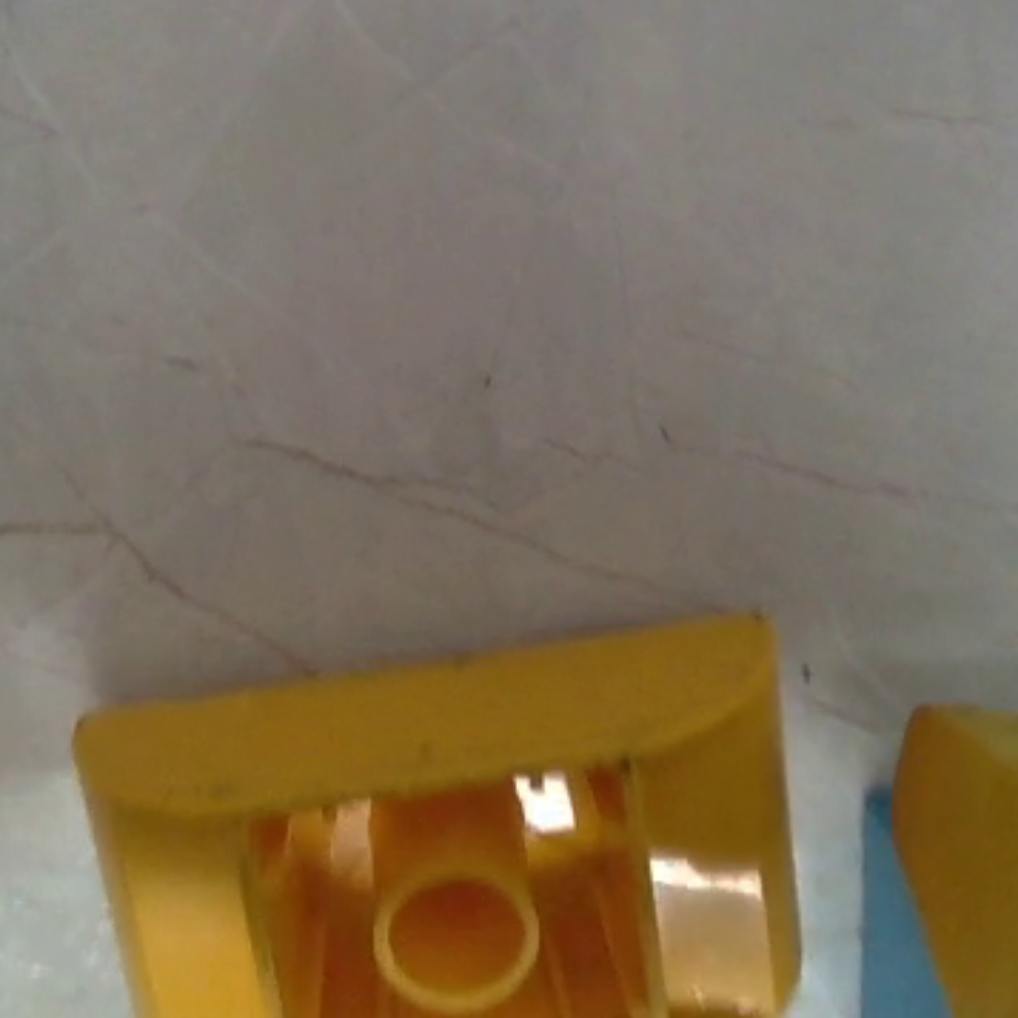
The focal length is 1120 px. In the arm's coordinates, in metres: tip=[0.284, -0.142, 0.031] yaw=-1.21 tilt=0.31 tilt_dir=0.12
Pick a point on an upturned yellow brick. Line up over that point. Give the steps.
Upturned yellow brick: at (440, 891)
Going straight down, the gripper lands at: (429, 772)
Error right in the picture ~ 0.000 m
Error up in the picture ~ -0.009 m
Picture right, in the arm's axes = (cos(yaw), sin(yaw)) = (cos(-1.21), sin(-1.21)) = (0.353, -0.936)
Picture up, in the arm's axes = (-sin(yaw), cos(yaw)) = (0.936, 0.353)
Move = error right * picture right + error up * picture up = 0.000 * (0.353, -0.936) + (-0.009) * (0.936, 0.353) = (-0.008, -0.003) m
Goal = tip + move = (0.284, -0.142) + (-0.008, -0.003) = (0.276, -0.145) m
Length of the move = sqrt((-0.008)**2 + (-0.003)**2) = 0.009 m
Lined up to begin with (within 0.02 m)? 0.009 < 0.02, so yes
